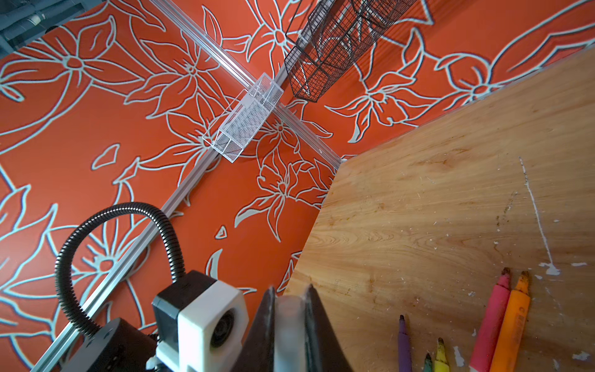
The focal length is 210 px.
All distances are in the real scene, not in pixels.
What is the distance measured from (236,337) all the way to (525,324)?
313 mm

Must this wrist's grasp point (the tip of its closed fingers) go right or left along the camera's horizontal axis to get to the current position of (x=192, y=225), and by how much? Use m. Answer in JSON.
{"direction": "left", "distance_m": 0.294}

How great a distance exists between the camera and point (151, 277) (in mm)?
554

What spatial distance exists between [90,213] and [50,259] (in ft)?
0.376

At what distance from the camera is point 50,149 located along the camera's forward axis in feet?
1.705

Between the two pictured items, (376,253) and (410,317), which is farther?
(376,253)

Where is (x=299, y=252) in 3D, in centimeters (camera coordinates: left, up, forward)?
(-3.2, -24.7, 76.1)

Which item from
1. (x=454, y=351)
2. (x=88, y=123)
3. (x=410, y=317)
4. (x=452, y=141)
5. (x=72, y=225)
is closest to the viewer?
(x=454, y=351)

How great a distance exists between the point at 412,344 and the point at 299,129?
0.714 meters

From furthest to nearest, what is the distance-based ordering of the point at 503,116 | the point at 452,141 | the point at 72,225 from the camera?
the point at 72,225, the point at 452,141, the point at 503,116

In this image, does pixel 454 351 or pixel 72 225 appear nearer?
pixel 454 351

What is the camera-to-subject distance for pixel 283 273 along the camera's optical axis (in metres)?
0.719

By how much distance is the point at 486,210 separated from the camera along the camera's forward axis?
32.2 centimetres

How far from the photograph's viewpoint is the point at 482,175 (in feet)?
1.176

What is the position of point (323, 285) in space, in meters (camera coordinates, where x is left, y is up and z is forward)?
(-0.082, -0.250, 0.526)

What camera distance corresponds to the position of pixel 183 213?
62.1cm

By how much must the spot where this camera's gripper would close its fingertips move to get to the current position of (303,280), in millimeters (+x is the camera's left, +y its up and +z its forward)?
(-39, -223, 511)

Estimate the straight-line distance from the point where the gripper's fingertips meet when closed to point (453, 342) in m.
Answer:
0.305

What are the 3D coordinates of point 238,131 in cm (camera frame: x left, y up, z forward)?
(15.3, 13.3, 60.7)

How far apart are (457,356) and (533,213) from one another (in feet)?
0.654

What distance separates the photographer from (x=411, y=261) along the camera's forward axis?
0.374 metres

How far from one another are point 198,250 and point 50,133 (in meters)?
0.463

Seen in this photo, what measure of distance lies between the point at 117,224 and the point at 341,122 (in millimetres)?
740

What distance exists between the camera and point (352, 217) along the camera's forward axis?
594mm

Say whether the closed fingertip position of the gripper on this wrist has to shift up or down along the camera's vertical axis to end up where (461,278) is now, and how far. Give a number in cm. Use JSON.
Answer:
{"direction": "down", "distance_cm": 8.2}

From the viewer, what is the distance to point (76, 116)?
0.556 m

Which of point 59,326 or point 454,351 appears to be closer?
point 454,351
